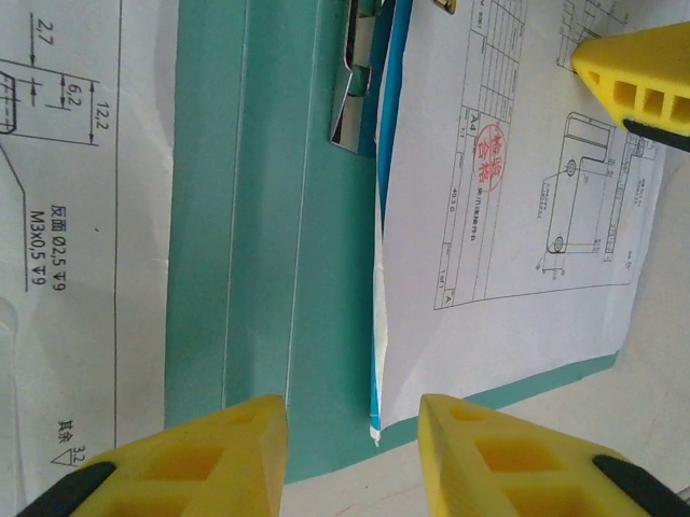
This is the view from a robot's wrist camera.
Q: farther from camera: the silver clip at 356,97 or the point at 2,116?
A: the silver clip at 356,97
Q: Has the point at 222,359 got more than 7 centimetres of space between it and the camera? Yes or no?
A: yes
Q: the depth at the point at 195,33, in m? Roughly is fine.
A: about 0.10 metres
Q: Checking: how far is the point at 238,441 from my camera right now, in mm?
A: about 70 millimetres
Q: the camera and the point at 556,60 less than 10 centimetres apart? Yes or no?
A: no
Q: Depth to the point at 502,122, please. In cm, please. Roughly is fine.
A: about 16 centimetres
